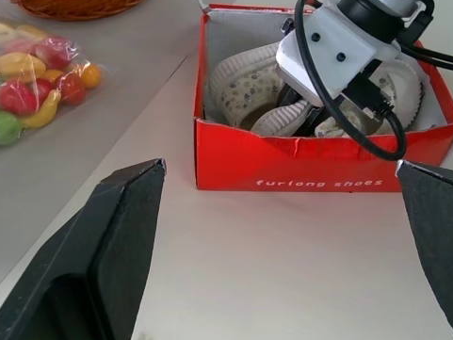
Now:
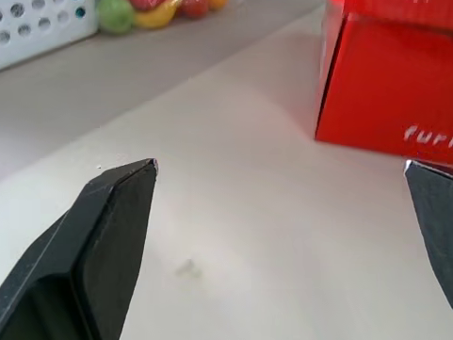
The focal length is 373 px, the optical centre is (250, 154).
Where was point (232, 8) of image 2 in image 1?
[106, 81]
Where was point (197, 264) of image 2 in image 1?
[147, 333]
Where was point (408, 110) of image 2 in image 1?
[263, 171]
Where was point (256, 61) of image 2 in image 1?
[142, 136]
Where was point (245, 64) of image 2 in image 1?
[134, 142]
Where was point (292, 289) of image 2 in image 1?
[216, 326]
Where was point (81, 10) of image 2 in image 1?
out of view
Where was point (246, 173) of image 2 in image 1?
[162, 247]
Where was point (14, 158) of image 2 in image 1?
out of view
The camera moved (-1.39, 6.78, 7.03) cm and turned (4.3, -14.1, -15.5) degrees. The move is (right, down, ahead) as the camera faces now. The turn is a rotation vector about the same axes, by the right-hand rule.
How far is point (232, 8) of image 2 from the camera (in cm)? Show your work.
In image 1: (106, 81)
Lens distortion: small
Without the rotation = (106, 81) rotated by (-4.3, 14.1, 15.5) degrees = (223, 91)
Shift in y = 91 - 8 = 83 px
Pixels from centre = 91 - 154 = -63 px
Depth = (focal length · move down - pixels from centre · move ahead) / shift = (373 · 6.78 - (-63) · 7.03) / 83 = (2528.94 - (-442.89)) / 83 = 2971.83 / 83 = 35.8 cm
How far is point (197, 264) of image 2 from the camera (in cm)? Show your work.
In image 1: (147, 333)
Lens distortion: small
Without the rotation = (147, 333) rotated by (-4.3, 14.1, 15.5) degrees = (192, 336)
Shift in y = 336 - 264 = 72 px
Pixels from centre = 336 - 154 = 182 px
Depth = (focal length · move down - pixels from centre · move ahead) / shift = (373 · 6.78 - 182 · 7.03) / 72 = (2528.94 - 1279.46) / 72 = 1249.48 / 72 = 17.4 cm
